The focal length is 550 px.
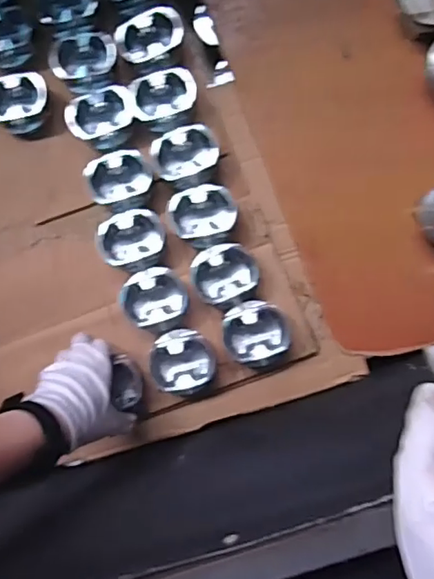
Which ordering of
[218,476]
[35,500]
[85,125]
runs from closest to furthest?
1. [218,476]
2. [35,500]
3. [85,125]

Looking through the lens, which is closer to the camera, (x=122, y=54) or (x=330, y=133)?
(x=122, y=54)

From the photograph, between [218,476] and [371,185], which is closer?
[218,476]

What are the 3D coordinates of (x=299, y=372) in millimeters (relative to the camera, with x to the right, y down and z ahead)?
(96, 97, 668)

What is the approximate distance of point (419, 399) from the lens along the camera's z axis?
319 mm

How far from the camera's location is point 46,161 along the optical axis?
2.189ft

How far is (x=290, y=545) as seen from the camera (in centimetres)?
31.2

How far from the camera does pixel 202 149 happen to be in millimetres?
661

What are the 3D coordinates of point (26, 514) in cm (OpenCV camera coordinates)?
(-19.5, 22.8, 55.9)

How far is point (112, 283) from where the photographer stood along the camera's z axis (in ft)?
2.25

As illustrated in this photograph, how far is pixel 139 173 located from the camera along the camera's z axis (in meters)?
0.67

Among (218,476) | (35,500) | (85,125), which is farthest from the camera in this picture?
(85,125)

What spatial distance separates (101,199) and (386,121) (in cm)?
37.3

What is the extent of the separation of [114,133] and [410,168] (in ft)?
1.21

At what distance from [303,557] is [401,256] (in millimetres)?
460

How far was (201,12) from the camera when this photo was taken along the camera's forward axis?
27.08 inches

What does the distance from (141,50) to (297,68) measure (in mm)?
210

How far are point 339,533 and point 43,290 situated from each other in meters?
0.50

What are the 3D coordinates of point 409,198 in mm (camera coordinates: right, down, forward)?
(238, -115, 694)

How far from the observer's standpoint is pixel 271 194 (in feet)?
2.23

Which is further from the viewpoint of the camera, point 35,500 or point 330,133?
point 330,133

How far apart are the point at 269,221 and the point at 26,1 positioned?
0.41 m

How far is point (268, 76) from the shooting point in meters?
0.73
